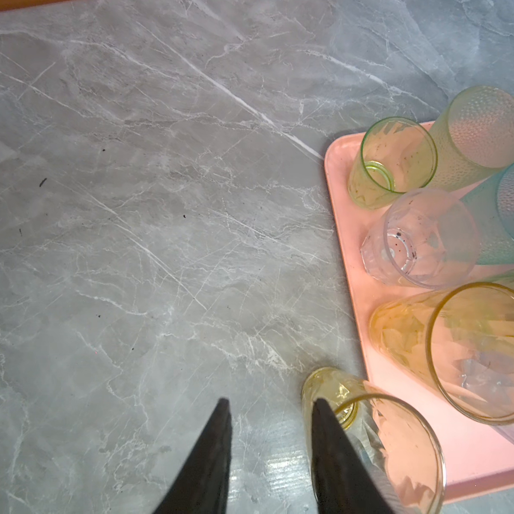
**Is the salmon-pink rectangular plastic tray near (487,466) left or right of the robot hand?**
Hmm, right.

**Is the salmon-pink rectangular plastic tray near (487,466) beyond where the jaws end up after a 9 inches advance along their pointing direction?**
No

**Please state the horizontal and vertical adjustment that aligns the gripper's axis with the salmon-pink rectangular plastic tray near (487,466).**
Move the gripper 8.8 inches to the right and 9.3 inches down.

